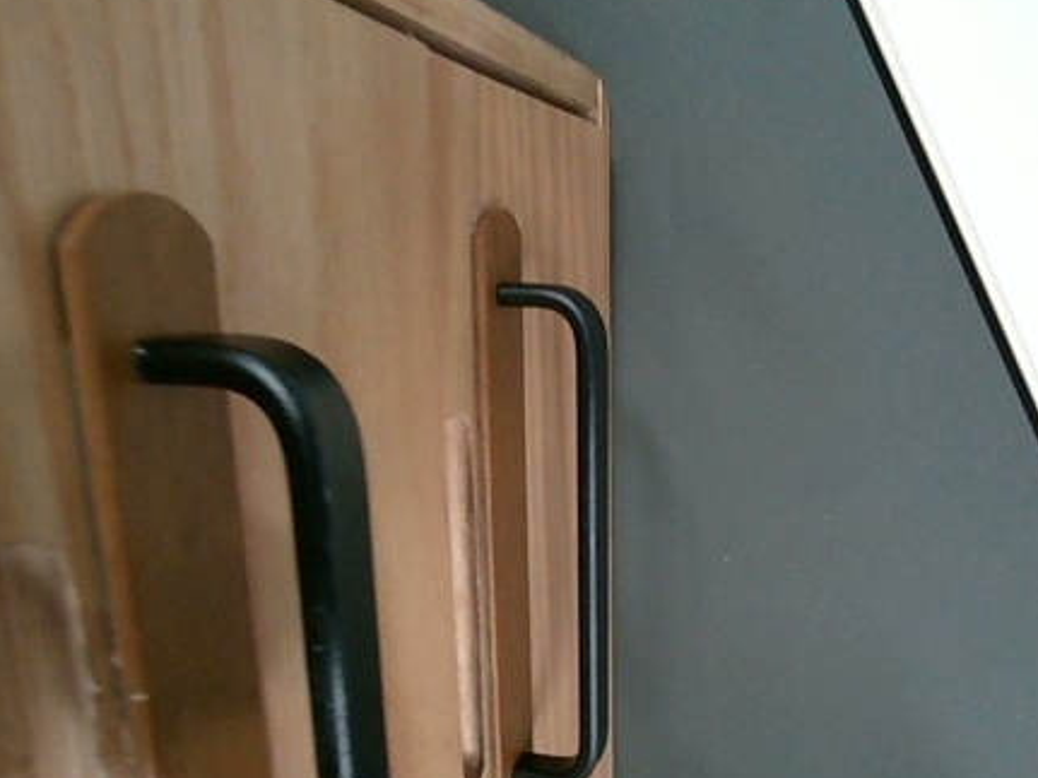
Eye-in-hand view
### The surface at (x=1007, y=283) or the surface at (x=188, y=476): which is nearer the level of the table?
the surface at (x=1007, y=283)

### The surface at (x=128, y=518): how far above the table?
28.6 centimetres

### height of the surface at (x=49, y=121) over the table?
28.5 centimetres

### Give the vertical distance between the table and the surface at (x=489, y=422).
14.2 centimetres

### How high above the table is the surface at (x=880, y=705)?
0.0 centimetres

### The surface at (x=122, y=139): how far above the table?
27.2 centimetres

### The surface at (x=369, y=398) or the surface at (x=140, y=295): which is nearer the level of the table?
the surface at (x=369, y=398)

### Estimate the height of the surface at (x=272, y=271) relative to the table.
23.8 centimetres

